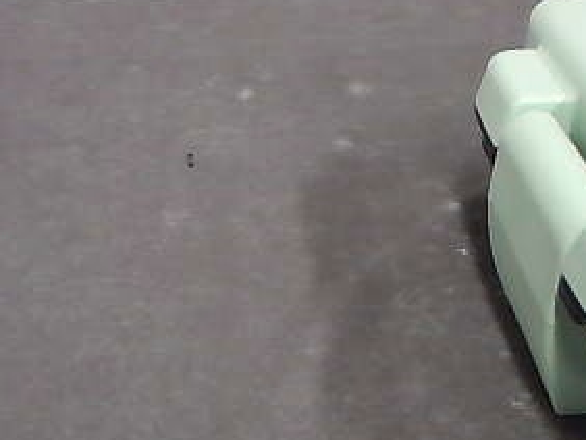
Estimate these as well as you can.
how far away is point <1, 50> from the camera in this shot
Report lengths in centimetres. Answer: 58.6 centimetres
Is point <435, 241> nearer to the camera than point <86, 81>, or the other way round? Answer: point <435, 241>
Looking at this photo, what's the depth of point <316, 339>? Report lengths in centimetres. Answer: 33.6 centimetres
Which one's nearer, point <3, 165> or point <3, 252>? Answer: point <3, 252>
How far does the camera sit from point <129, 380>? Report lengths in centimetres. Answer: 31.6 centimetres
